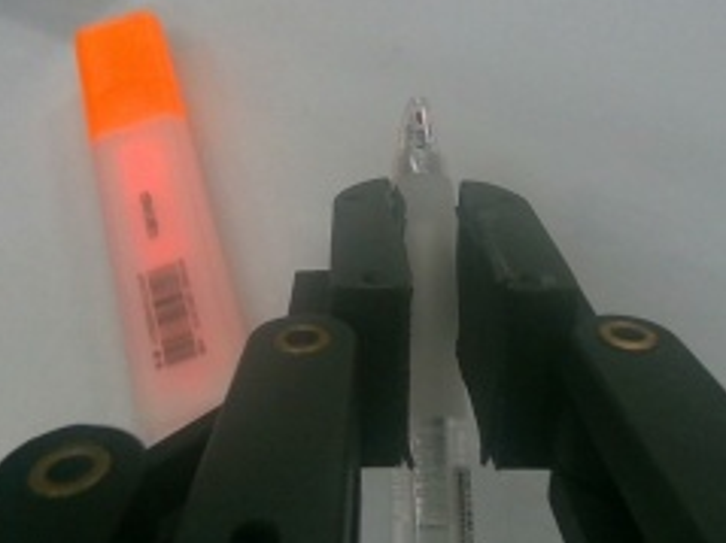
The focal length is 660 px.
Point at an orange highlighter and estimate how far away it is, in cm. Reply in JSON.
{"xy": [180, 313], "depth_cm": 13.8}
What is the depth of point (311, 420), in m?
0.062
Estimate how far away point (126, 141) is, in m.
0.161
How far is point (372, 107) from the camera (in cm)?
18.0
